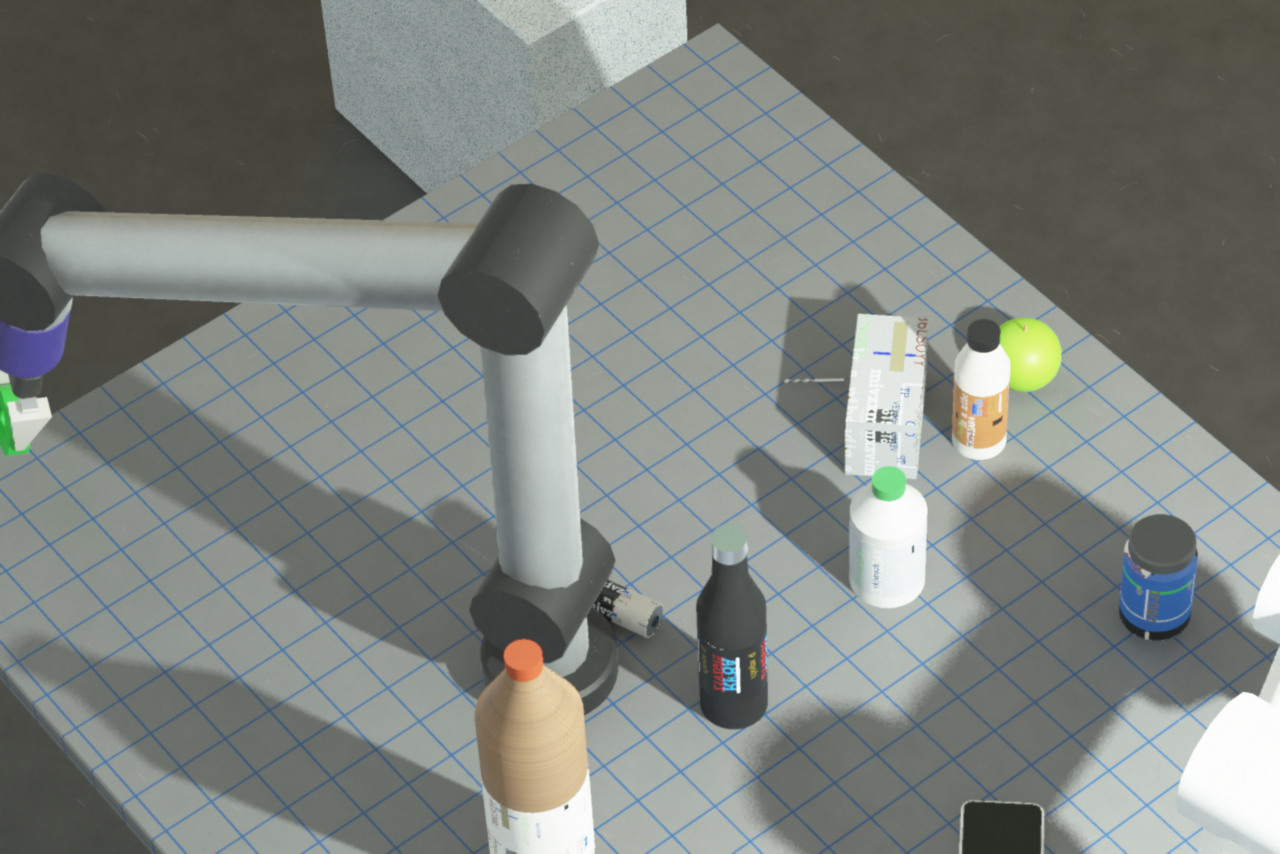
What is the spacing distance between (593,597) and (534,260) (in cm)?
44.3

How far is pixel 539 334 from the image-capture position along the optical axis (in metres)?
2.98

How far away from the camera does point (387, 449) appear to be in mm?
3591

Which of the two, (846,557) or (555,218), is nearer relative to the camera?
(555,218)

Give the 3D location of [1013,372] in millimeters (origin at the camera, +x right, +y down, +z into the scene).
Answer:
(345, -50, 3567)

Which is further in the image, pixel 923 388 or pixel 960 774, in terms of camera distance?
pixel 923 388

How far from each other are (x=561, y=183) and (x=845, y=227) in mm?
286

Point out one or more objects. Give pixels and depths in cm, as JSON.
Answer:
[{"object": "battery", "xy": [629, 609], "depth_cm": 342.1}, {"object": "bottle", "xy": [533, 759], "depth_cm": 307.6}]

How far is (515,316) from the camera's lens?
117.07 inches

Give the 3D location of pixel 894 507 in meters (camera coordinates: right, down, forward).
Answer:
(0.222, 0.070, 3.369)

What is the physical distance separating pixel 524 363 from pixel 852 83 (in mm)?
2068

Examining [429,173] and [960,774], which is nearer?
[960,774]

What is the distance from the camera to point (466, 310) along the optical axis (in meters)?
3.00

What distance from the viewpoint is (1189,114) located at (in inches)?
196.16

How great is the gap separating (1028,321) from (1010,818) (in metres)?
0.52

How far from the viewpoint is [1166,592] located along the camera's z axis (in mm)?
3355

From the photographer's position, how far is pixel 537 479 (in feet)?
10.36

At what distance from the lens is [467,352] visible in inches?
144.27
